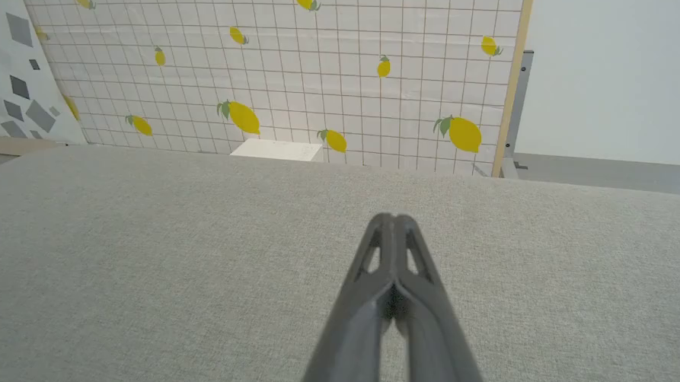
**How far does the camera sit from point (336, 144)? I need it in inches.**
40.0 in.

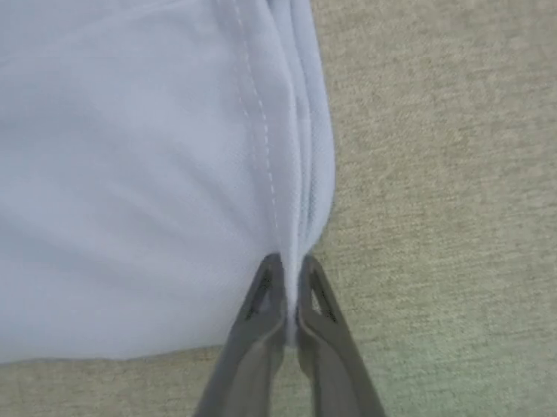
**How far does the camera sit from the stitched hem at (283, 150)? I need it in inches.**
4.0 in.

